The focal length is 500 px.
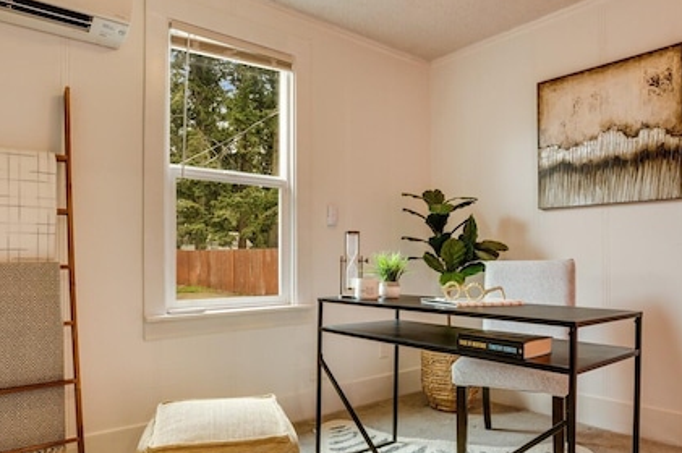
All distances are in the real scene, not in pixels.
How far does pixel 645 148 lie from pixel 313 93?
194 cm

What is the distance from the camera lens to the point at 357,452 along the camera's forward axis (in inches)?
95.9

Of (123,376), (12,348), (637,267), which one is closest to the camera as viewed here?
(12,348)

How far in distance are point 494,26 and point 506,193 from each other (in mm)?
1110

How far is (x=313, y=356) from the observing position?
3119 millimetres

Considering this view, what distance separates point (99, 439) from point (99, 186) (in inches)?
47.7

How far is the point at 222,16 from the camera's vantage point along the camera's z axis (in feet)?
9.37

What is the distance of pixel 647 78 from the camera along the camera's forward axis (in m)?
2.83

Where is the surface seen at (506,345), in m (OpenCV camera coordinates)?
(0.51, 0.37, 1.54)

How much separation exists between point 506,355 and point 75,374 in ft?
5.83

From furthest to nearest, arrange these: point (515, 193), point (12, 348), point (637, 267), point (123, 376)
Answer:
point (515, 193), point (637, 267), point (123, 376), point (12, 348)

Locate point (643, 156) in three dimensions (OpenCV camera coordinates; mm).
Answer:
(1658, -378, 2811)

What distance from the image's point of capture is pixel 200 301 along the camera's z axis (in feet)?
8.92

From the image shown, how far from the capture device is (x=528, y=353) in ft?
5.05

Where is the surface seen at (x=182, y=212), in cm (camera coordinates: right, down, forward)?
(-86, -7, 269)

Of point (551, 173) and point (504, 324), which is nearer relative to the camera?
point (504, 324)

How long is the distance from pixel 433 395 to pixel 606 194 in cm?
161

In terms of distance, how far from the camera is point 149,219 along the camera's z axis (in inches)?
99.1

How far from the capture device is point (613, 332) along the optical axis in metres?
2.86

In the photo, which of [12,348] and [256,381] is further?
[256,381]

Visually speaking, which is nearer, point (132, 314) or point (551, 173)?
point (132, 314)

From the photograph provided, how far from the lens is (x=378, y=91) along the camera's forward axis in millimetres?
3656

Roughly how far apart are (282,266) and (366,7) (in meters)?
1.67
